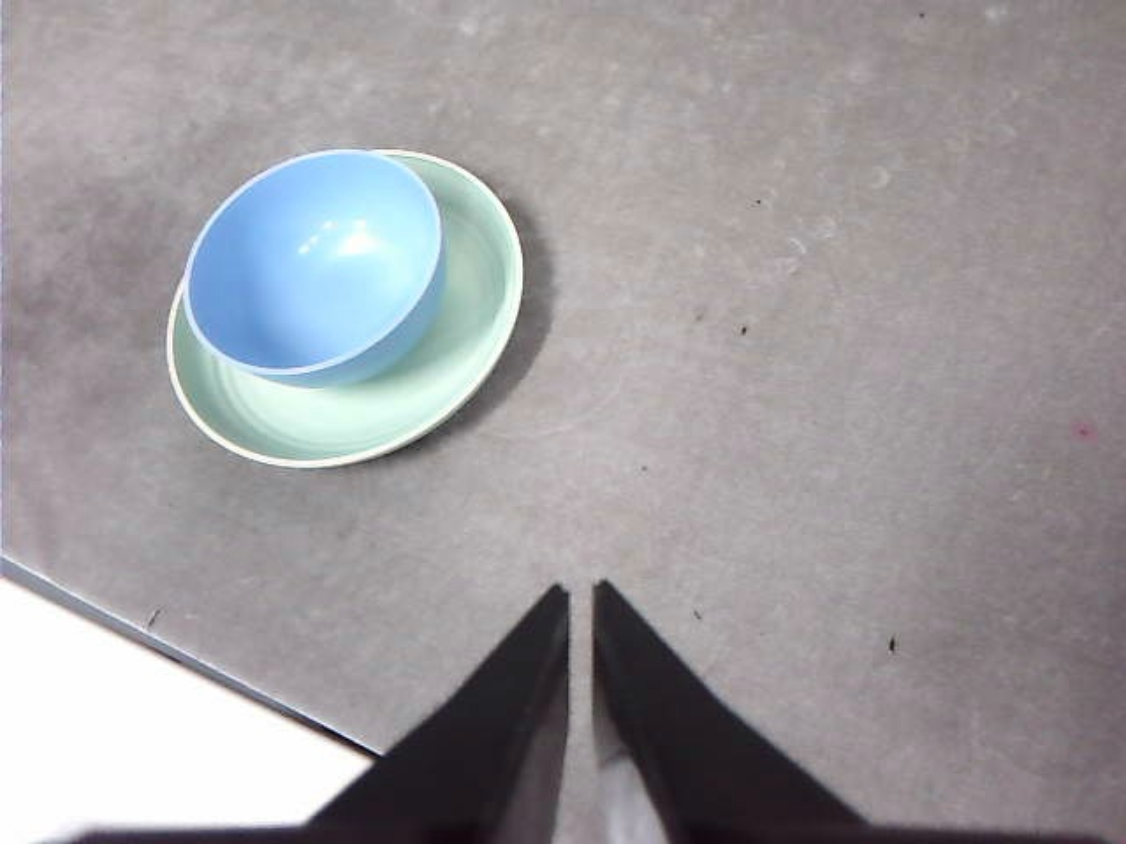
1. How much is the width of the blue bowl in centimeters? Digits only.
13.4
